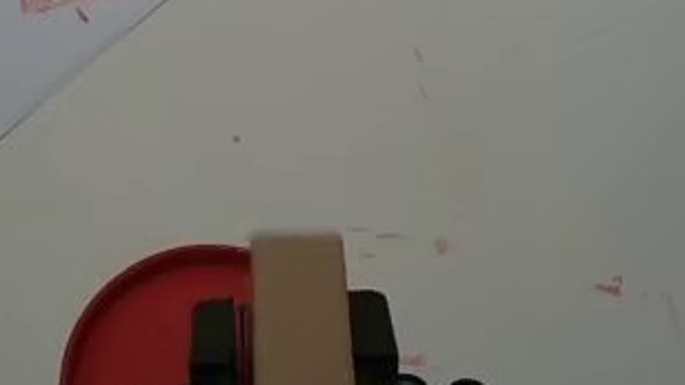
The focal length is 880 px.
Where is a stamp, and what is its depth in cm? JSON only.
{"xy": [296, 368], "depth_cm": 14.5}
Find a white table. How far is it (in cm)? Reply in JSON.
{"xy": [626, 76], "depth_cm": 26.7}
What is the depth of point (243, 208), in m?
0.226
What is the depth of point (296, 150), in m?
0.240
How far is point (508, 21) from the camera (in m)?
0.278
